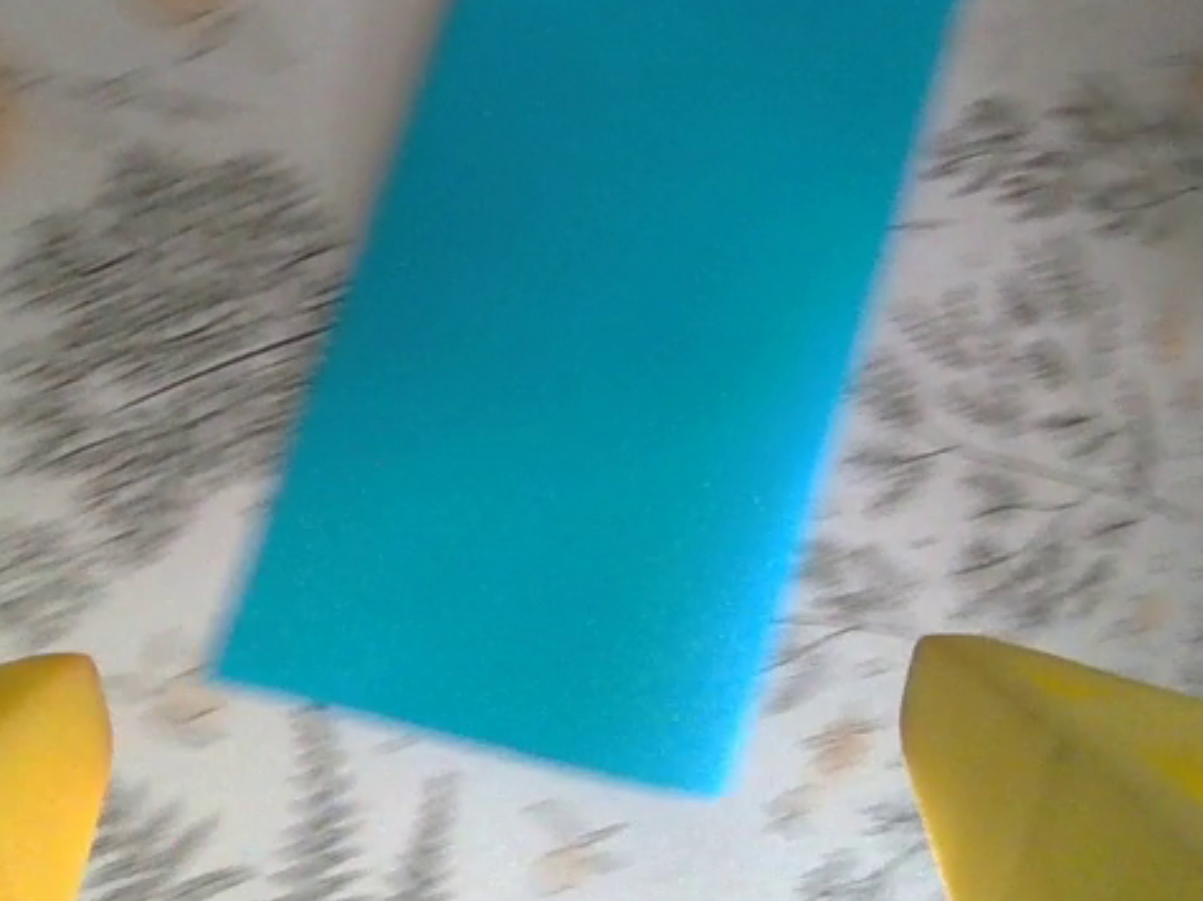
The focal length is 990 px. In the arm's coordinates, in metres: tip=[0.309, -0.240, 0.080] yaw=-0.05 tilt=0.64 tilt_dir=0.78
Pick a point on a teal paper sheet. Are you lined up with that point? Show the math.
Teal paper sheet: pixel (540, 509)
Going straight down, the gripper lands at: (317, 562)
Gap right in the picture ≈ 0.038 m
Gap up in the picture ≈ 0.005 m
Picture right, in the arm's axes = (cos(yaw), sin(yaw)) = (cos(-0.05), sin(-0.05)) = (0.999, -0.050)
Picture up, in the arm's axes = (-sin(yaw), cos(yaw)) = (0.050, 0.999)
Move = gap right × picture right + gap up × picture up = 0.038 × (0.999, -0.050) + 0.005 × (0.050, 0.999) = (0.038, 0.003) m
New position = tip + move = (0.309, -0.240) + (0.038, 0.003) = (0.347, -0.237) m
Length of the move = √(0.038² + 0.003²) = 0.038 m
Lined up (within 0.02 m)? 0.038 ≥ 0.02, so no
